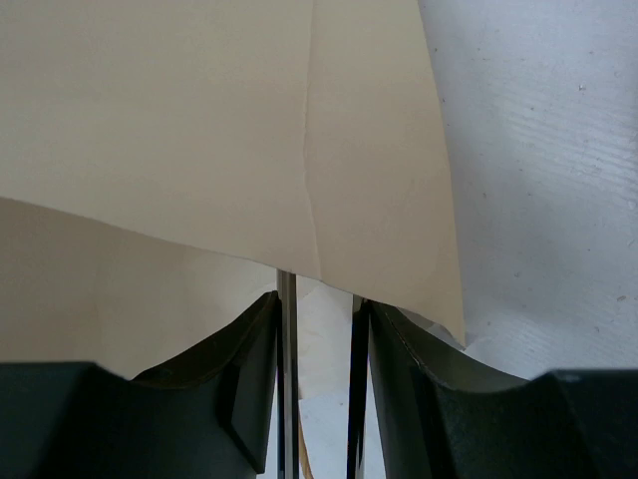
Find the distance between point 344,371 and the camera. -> ~0.266 metres
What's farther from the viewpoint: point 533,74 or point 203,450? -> point 533,74
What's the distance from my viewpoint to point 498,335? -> ~0.208 metres
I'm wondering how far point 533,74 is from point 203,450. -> ~0.209 metres
